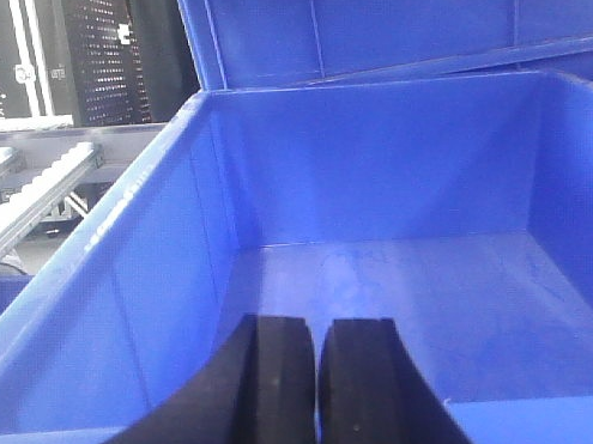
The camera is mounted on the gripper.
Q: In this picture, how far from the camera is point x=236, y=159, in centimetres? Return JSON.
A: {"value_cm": 57.8}
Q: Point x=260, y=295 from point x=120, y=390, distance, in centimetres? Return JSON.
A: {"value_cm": 25.9}
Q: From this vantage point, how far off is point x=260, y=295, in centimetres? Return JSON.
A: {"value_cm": 53.6}
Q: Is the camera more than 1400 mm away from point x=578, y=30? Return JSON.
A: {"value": false}
